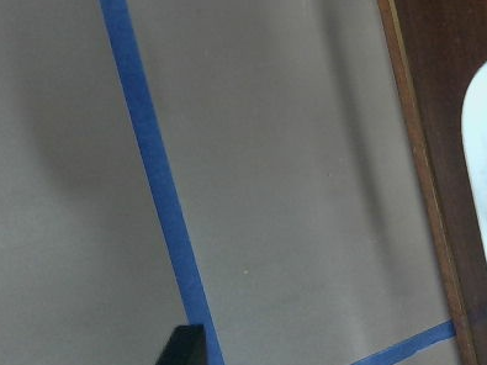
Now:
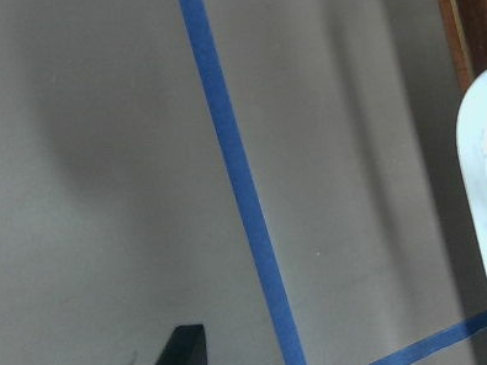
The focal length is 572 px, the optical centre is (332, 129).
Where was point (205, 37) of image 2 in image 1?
[127, 41]
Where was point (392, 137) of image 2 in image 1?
[329, 151]
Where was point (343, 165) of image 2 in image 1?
[275, 180]
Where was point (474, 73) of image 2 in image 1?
[413, 87]
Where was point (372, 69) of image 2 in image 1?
[309, 80]
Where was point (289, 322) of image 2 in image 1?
[213, 344]
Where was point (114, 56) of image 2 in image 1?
[25, 58]
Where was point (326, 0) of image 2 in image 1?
[261, 6]
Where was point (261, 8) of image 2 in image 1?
[191, 12]
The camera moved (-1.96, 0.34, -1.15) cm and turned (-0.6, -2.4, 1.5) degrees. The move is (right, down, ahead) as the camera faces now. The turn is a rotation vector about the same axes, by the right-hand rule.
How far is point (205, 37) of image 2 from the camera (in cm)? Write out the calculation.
Same point in image 1: (127, 41)
Lens distortion: small
Corrected for the turn = (127, 41) rotated by (0.6, 2.4, -1.5) degrees = (151, 41)
Disparity in x = 151 - 205 = -54 px
Pixels from centre = 151 - 332 = -181 px
Depth = (focal length * move right - pixels from centre * move ahead) / disparity = (572 * (-1.96) - (-181) * (-1.15)) / (-54) = (-1121.12 - 208.15) / (-54) = -1329.27 / (-54) = 24.6 cm
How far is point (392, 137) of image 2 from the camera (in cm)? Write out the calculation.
Same point in image 1: (329, 151)
Lens distortion: small
Corrected for the turn = (329, 151) rotated by (0.6, 2.4, -1.5) degrees = (353, 145)
Disparity in x = 353 - 392 = -39 px
Pixels from centre = 353 - 332 = 21 px
Depth = (focal length * move right - pixels from centre * move ahead) / disparity = (572 * (-1.96) - 21 * (-1.15)) / (-39) = (-1121.12 - (-24.15)) / (-39) = -1096.97 / (-39) = 28.1 cm
